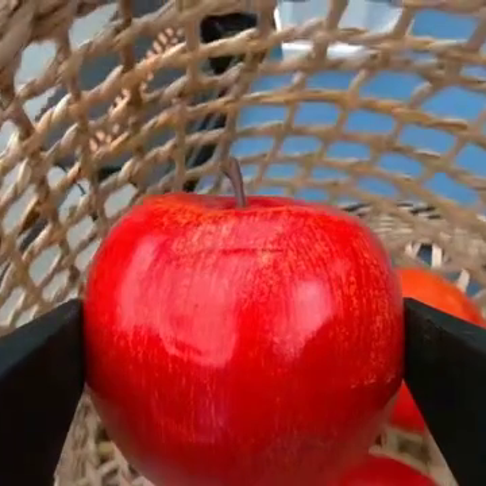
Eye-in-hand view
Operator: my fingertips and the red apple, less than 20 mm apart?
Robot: no
